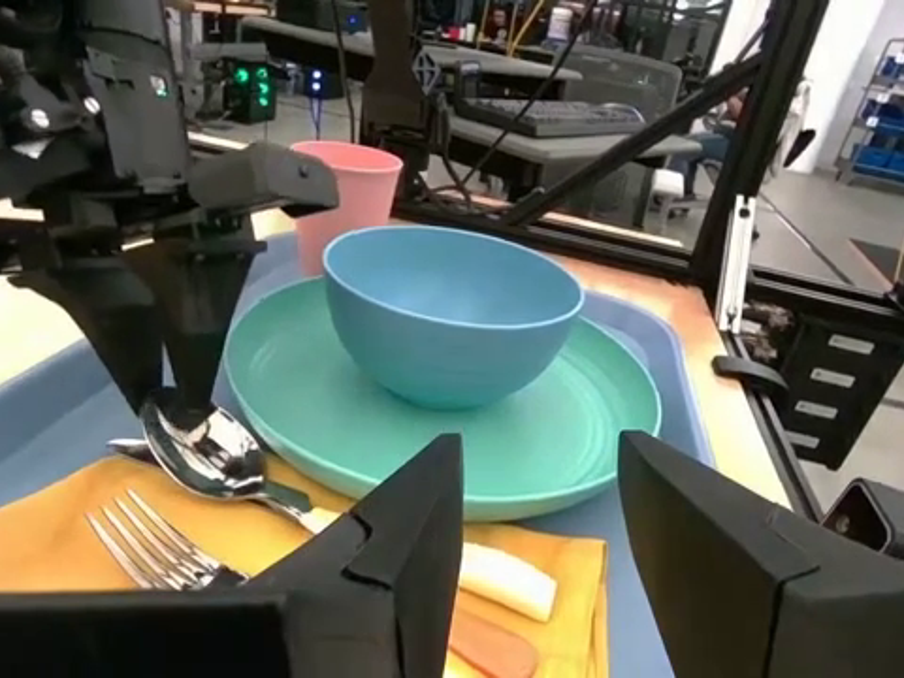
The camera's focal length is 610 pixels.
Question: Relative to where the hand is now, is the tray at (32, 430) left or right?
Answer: left

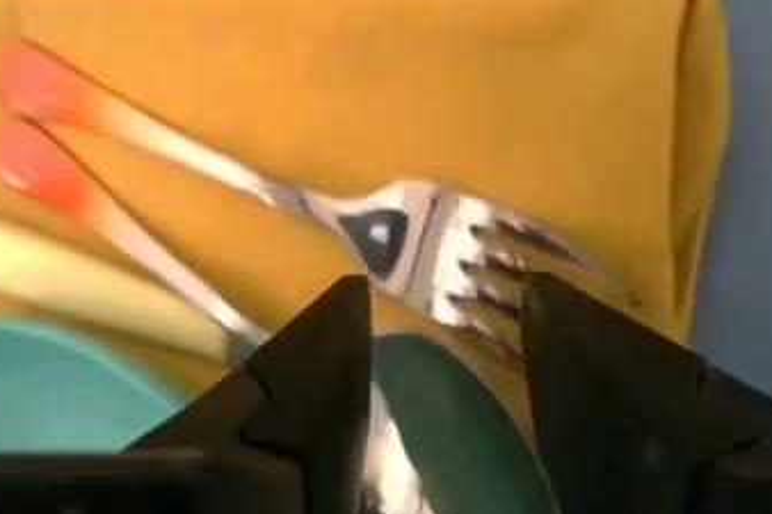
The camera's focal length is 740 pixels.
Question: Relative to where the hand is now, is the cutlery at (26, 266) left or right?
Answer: left

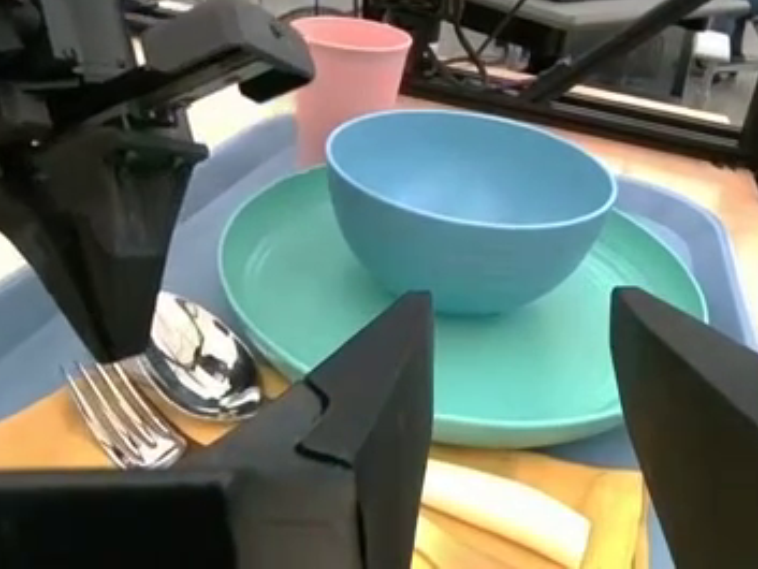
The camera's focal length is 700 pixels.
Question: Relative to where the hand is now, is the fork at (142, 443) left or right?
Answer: left

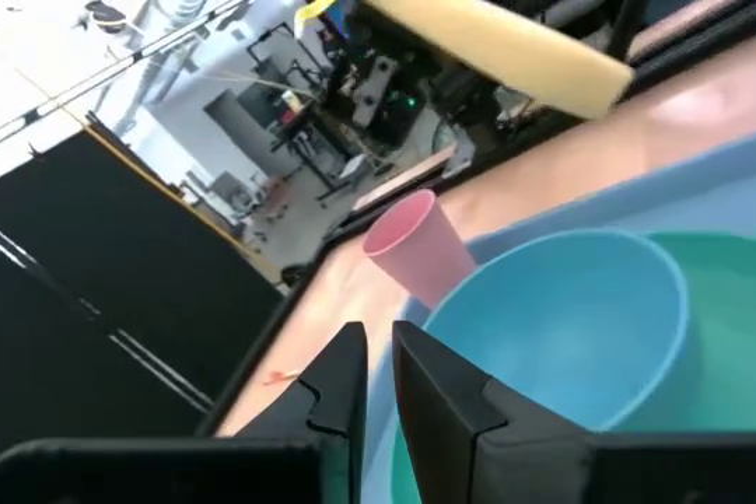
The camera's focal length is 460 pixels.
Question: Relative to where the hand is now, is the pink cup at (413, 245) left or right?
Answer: right

